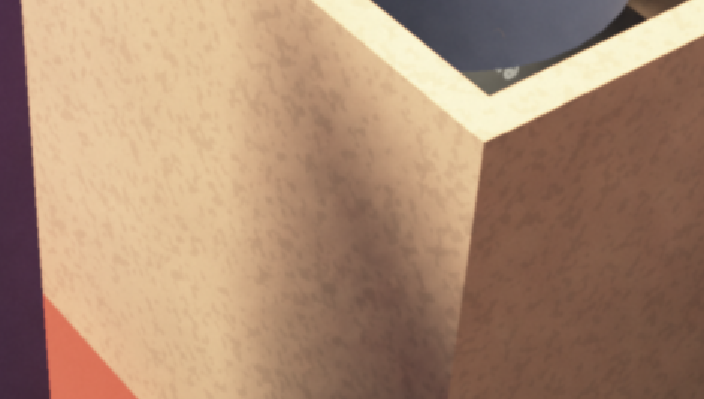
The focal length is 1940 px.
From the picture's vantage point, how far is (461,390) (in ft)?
1.24

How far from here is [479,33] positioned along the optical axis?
0.43m

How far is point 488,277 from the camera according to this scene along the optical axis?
36.0 centimetres

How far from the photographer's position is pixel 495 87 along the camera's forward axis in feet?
1.72

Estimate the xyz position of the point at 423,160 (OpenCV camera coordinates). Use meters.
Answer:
(0.013, -0.007, 0.351)

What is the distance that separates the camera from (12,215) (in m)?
0.43

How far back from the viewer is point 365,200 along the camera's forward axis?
37.3cm

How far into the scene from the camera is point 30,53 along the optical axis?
477 millimetres

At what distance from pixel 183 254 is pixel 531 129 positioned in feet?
0.44

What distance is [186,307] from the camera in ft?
1.51

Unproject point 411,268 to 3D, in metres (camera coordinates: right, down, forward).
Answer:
(0.011, 0.013, 0.369)

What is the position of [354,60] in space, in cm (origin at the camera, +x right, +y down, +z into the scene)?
(0.1, -2.5, 35.6)

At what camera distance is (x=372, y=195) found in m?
0.37
